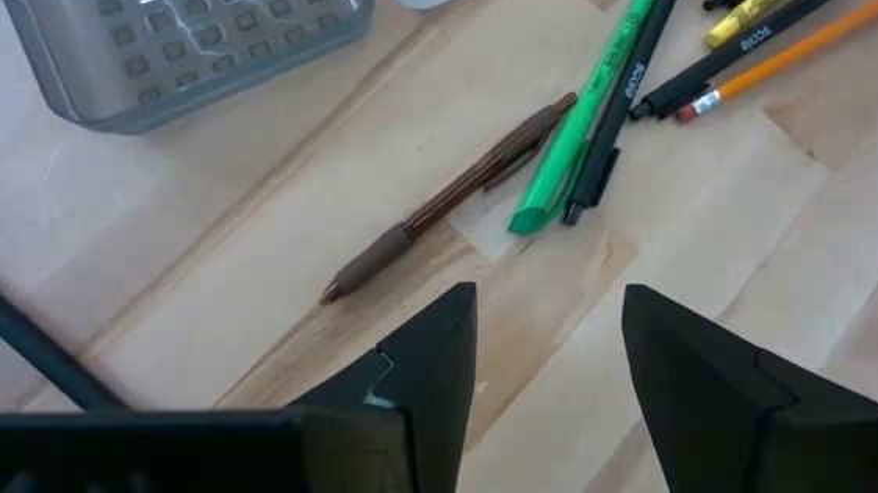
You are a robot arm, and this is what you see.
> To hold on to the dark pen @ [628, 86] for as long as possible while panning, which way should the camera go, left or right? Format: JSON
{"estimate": "right"}
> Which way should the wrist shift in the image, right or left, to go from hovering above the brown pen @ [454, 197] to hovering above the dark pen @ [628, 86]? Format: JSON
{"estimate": "right"}
